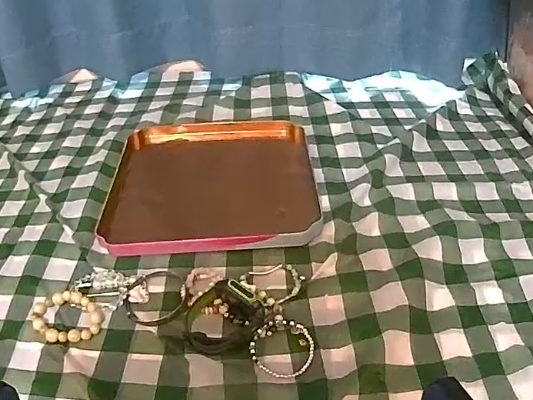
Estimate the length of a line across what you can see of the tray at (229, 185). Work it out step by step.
Physical size ~ 25.5 cm
Edge pixels: (109, 192), (314, 182)
Size in pixels = sqrt((314 - 109)**2 + (192 - 182)**2) = 205 px
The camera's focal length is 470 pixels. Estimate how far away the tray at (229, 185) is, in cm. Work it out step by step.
Depth = focal length * physical size / size in pixels = 470 * 25.5 / 205 = 58.5 cm
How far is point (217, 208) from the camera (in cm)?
54.7
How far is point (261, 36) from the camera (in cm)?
71.9
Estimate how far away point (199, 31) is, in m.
0.764
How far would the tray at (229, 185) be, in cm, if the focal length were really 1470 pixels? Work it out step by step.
Depth = focal length * physical size / size in pixels = 1470 * 25.5 / 205 = 182.9 cm
